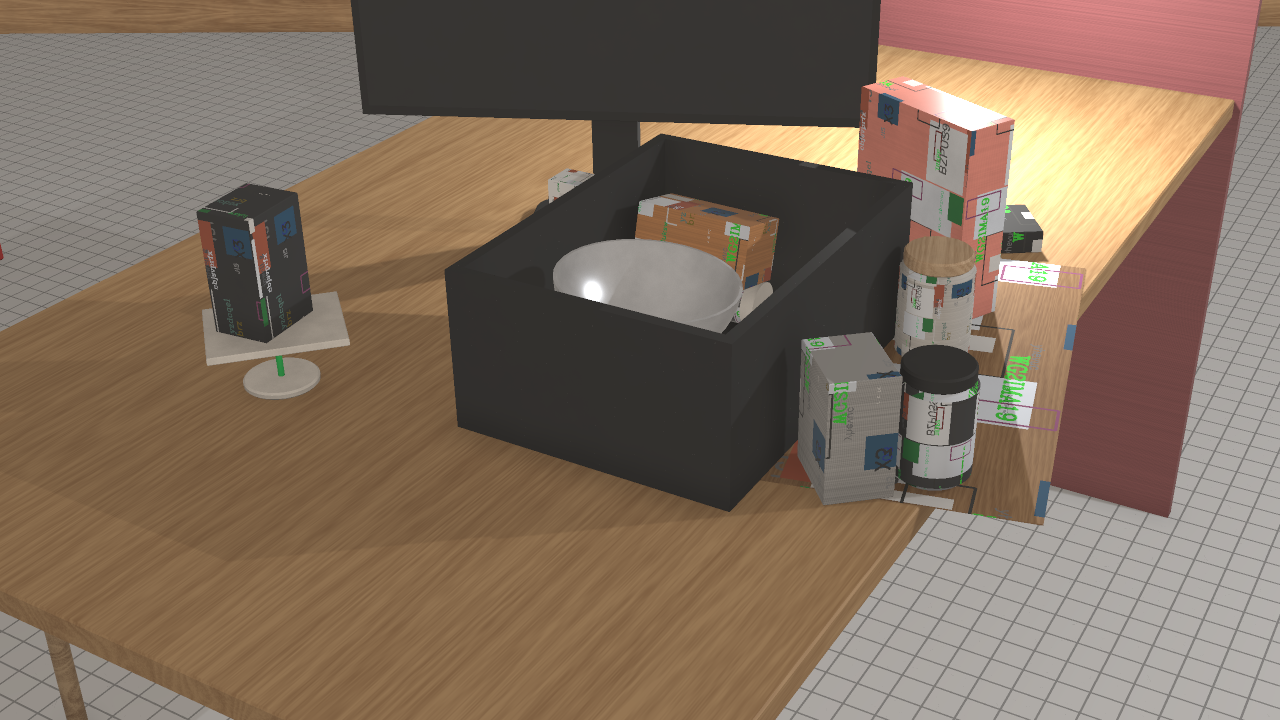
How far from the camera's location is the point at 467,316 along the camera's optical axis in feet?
4.764

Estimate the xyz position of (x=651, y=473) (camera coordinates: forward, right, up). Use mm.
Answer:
(1417, 10, -103)

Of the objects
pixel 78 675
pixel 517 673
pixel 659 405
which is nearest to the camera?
pixel 517 673

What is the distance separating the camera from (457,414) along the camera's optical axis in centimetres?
151.7

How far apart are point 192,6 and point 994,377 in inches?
164.58

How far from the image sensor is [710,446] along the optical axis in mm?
1366

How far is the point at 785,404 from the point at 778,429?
2.4 centimetres

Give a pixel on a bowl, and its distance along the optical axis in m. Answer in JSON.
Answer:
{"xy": [653, 280], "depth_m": 1.561}

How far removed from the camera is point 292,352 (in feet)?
5.041

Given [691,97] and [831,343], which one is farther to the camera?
[691,97]

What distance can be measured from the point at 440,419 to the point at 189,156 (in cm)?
292.1

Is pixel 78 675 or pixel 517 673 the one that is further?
pixel 78 675

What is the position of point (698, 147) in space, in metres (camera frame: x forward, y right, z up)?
(1.707, 0.064, 0.233)

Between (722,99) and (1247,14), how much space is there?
2.983 ft

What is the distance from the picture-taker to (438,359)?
5.402ft

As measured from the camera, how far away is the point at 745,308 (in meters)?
1.662

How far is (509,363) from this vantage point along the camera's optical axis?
145.0 cm

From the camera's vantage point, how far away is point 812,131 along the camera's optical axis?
2.217m
